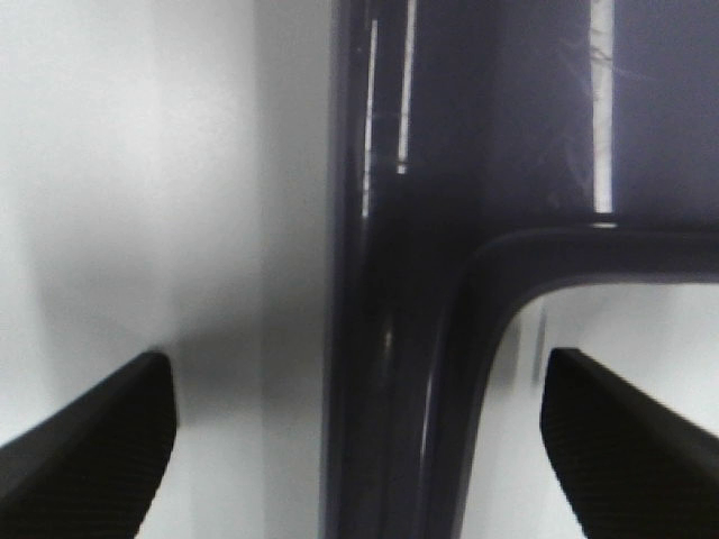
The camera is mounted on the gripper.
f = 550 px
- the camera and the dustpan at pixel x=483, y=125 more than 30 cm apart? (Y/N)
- N
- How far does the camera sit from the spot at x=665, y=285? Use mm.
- Approximately 128 mm.
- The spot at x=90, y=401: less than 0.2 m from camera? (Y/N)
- Y
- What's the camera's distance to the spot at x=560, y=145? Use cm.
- Somewhere near 11.6 cm.
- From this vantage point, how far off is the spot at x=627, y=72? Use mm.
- About 112 mm.
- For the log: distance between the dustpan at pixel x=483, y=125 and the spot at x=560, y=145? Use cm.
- Roughly 1.7 cm in a straight line.
